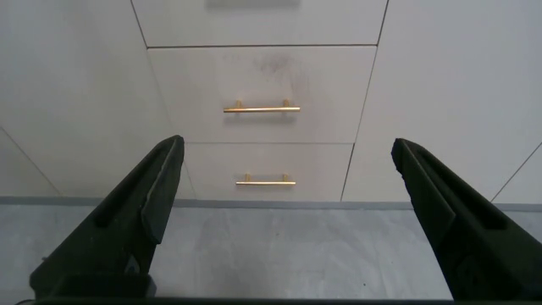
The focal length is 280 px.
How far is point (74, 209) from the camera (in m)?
0.848
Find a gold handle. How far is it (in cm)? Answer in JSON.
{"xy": [286, 108], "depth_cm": 55.4}
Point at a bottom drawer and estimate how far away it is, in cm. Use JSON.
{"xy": [218, 163], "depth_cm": 69.3}
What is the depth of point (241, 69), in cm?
51.4
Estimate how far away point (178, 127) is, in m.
0.609
